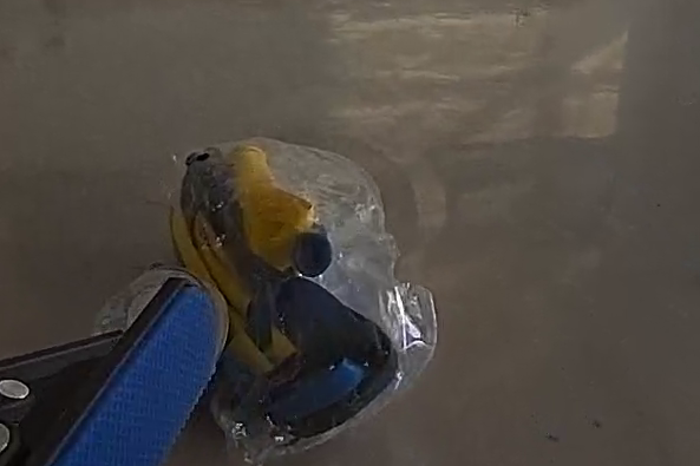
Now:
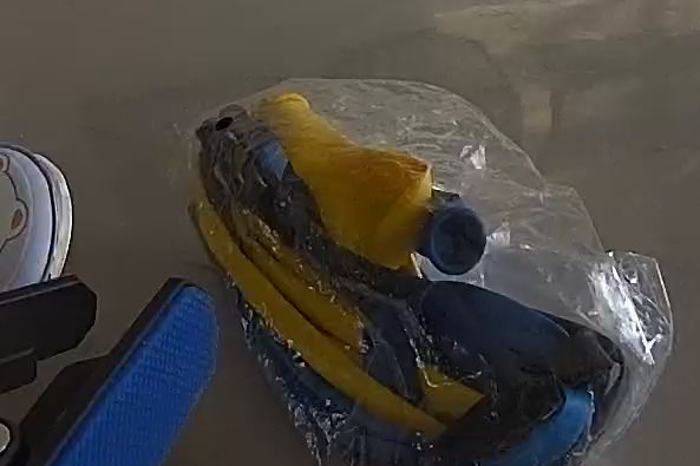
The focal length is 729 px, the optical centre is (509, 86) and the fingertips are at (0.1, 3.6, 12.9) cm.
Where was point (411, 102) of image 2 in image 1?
[325, 164]
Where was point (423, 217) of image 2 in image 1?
[300, 237]
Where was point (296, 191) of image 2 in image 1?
[233, 210]
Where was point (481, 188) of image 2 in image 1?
[353, 231]
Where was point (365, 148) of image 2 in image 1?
[281, 188]
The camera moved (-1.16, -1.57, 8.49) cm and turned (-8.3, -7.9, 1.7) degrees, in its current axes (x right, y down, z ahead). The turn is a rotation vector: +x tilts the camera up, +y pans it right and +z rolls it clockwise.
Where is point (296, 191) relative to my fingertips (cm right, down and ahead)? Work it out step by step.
In image 1: (233, 210)
Lens distortion: too large to triangulate
Depth ≈ 17.3 cm
Right of the camera ≈ -5.2 cm
Down from the camera ≈ 2.6 cm
Offset = (right, down, depth) - fingertips = (-5.2, 2.6, 17.3) - (0.1, 3.6, 12.9) = (-5.3, -1.0, 4.4) cm
Between the fingers? no
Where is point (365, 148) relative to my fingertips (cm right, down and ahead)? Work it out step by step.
In image 1: (281, 188)
Lens distortion: too large to triangulate
Depth ≈ 17.3 cm
Right of the camera = (x - centre x) * depth / focal length = (365 - 509) * 17.3 / 729 = -3.4 cm
Down from the camera = (y - centre y) * depth / focal length = (148 - 86) * 17.3 / 729 = 1.5 cm
Offset = (right, down, depth) - fingertips = (-3.4, 1.5, 17.3) - (0.1, 3.6, 12.9) = (-3.5, -2.1, 4.4) cm
Between the fingers? no
